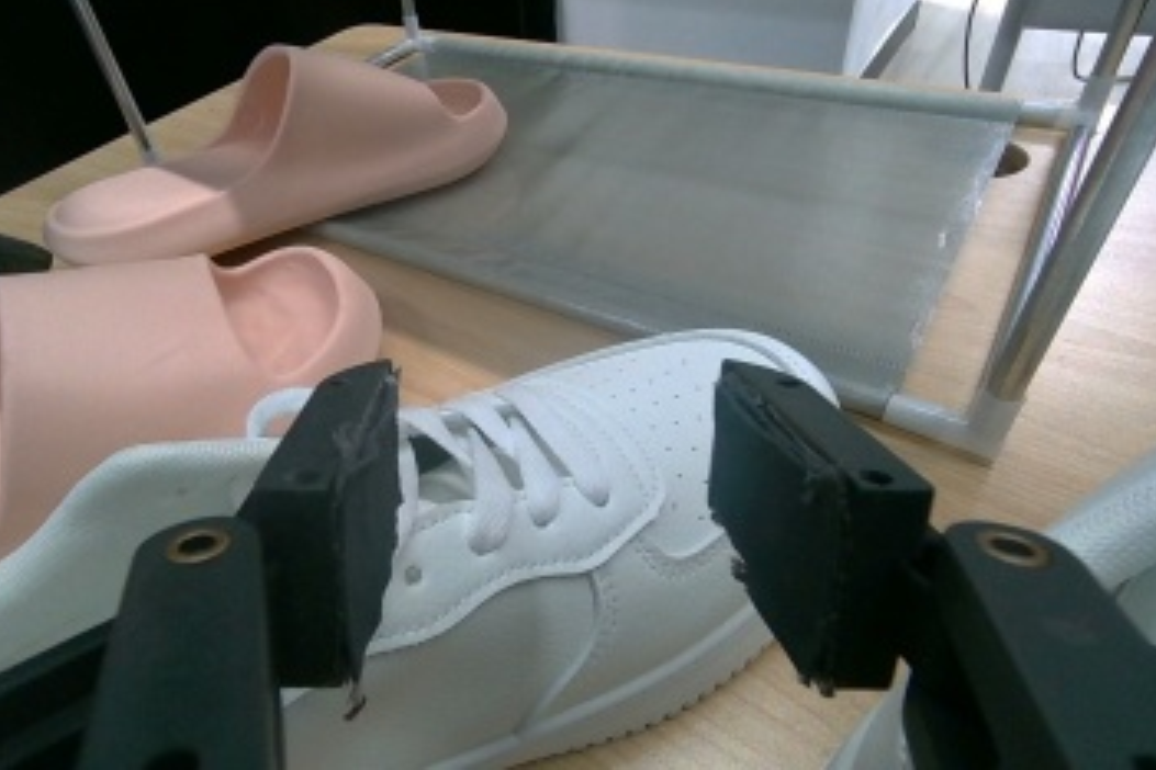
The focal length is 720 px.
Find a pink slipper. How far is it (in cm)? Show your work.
Location: (350, 136)
Edges: (56, 206), (472, 81)
Size in pixels = sqrt((472 - 56)^2 + (206 - 81)^2) = 434 px
Real size ≈ 23.6 cm
Depth = focal length * real size / size in pixels = 720 * 23.6 / 434 = 39.2 cm
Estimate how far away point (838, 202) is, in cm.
35.1
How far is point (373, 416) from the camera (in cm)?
8.9
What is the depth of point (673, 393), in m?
0.192
